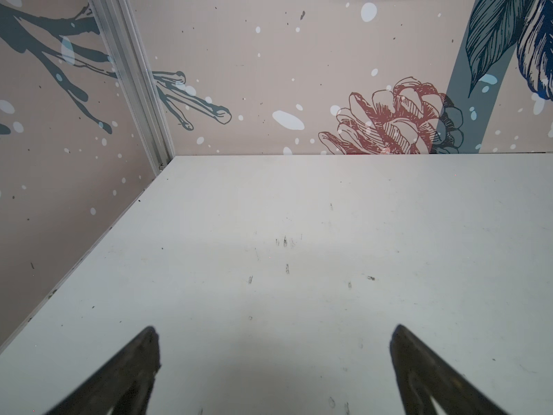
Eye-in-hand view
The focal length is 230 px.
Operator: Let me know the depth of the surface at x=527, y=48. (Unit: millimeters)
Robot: roughly 370 mm
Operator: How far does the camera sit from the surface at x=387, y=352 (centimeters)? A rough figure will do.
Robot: roughly 19 cm
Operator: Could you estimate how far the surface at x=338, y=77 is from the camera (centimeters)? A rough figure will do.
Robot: roughly 41 cm
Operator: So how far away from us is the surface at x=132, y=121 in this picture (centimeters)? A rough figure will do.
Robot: roughly 43 cm
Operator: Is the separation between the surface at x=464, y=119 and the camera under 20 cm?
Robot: no
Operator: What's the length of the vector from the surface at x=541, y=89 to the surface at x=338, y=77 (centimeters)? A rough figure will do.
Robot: roughly 34 cm
